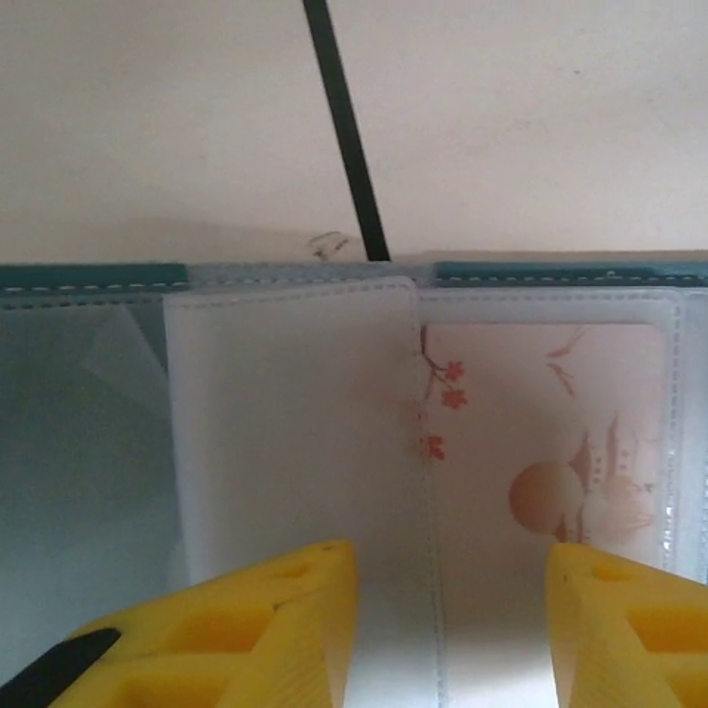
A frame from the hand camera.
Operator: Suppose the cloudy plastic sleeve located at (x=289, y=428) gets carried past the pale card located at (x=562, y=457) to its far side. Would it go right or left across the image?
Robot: Right
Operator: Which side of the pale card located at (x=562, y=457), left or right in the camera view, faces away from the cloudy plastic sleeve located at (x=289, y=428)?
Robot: Right
